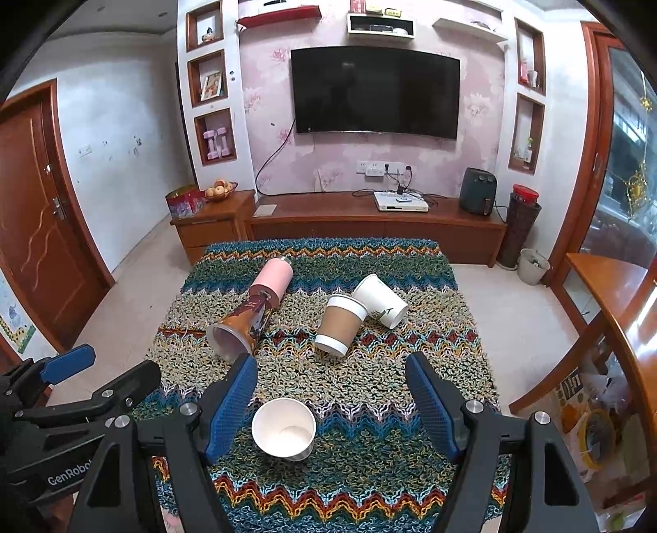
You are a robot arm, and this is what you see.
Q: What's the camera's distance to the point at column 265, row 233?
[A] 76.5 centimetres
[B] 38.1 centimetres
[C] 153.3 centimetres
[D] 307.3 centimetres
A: C
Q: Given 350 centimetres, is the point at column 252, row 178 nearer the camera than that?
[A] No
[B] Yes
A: B
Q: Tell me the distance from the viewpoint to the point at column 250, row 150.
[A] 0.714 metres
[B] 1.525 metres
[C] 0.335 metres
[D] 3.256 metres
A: B
